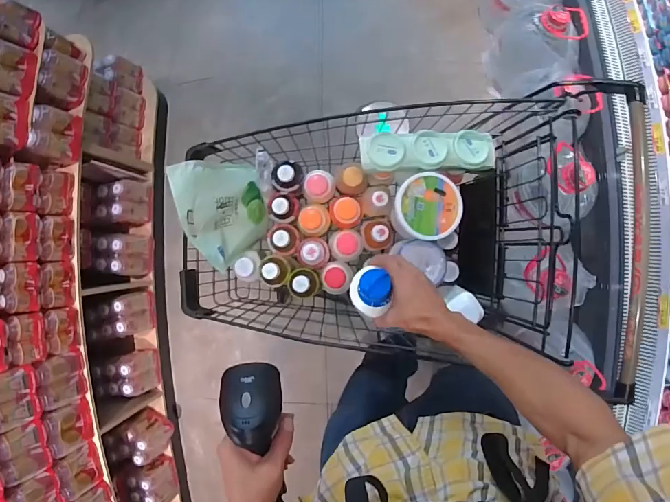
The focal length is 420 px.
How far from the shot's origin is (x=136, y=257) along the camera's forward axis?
1276 mm

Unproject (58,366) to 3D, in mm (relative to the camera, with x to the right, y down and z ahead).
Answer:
(-684, 255, 845)

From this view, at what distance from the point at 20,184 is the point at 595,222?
4.873 feet

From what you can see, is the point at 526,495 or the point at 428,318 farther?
the point at 428,318

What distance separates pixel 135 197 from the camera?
1.250 m

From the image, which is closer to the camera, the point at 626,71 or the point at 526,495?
the point at 526,495

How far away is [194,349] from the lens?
1.411 metres

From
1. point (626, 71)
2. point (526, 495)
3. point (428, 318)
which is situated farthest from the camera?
point (626, 71)

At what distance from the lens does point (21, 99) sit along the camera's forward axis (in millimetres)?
739

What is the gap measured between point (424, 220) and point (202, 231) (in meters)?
0.391

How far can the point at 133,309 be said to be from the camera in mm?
1216

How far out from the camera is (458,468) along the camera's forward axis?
0.401 m

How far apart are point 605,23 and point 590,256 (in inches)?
29.44

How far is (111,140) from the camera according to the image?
117.2 centimetres

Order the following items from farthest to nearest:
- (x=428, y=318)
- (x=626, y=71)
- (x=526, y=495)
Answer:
(x=626, y=71)
(x=428, y=318)
(x=526, y=495)

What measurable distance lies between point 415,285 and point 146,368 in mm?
1051

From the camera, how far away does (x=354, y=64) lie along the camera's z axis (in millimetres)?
1401

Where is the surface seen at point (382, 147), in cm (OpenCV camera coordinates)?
(7.9, -17.8, 70.1)

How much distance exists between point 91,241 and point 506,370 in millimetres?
1255

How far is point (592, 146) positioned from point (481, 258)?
640mm

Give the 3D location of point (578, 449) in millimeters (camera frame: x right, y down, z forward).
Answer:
(228, 177, 313)

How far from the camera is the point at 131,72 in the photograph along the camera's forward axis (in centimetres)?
126.3
